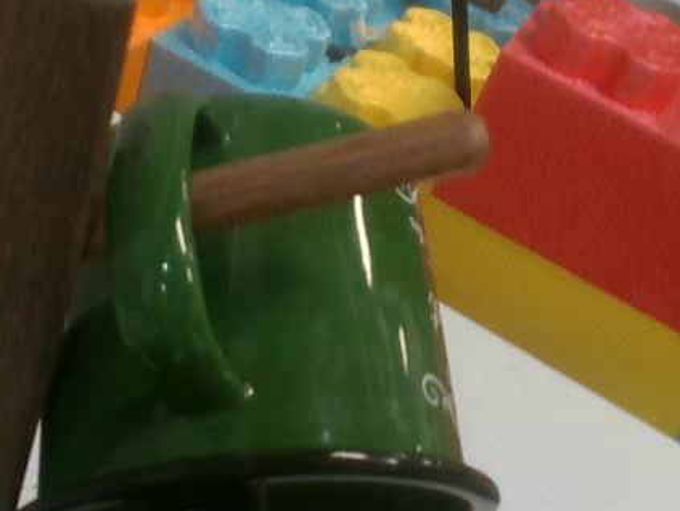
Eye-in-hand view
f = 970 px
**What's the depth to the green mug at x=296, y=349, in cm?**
16.1cm

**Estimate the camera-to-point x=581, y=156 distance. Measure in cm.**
80.7cm

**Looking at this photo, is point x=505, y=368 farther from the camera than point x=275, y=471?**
yes

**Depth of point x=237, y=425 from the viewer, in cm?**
15.2cm

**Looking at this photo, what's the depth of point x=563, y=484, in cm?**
52.9cm

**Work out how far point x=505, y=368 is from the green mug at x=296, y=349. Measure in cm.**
43.8cm

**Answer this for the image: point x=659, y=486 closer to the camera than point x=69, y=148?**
no

